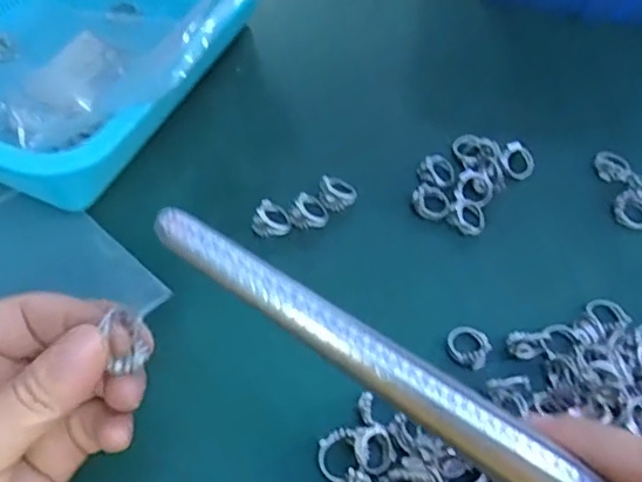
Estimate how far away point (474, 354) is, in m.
0.35
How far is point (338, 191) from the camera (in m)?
0.39
